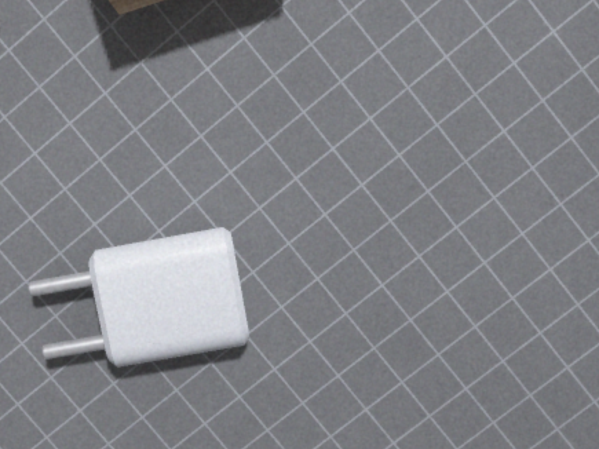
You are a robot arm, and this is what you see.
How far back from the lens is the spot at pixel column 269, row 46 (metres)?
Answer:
About 0.220 meters
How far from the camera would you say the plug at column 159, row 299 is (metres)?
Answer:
About 0.210 meters
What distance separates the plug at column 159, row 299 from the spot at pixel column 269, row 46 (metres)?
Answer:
About 0.078 meters
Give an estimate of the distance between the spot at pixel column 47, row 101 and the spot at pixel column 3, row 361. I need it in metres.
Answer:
About 0.079 meters
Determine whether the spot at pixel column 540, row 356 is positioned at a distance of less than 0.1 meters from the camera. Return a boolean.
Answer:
False
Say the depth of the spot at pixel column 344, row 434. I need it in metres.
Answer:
About 0.235 meters
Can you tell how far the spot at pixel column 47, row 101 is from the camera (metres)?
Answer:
About 0.215 meters
